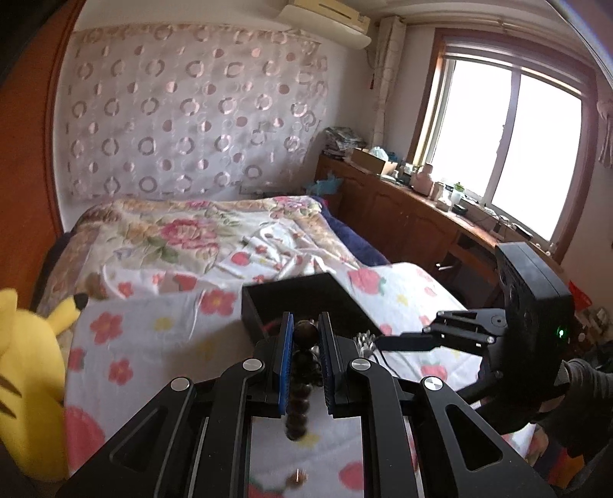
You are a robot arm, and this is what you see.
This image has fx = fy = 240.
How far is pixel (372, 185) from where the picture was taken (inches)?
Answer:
66.6 in
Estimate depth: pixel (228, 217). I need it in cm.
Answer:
112.5 cm
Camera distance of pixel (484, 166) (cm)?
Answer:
132.9 cm
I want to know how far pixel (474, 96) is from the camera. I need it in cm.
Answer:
119.7 cm
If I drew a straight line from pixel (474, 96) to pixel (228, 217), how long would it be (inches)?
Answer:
82.9 in
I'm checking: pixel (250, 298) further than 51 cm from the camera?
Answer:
No
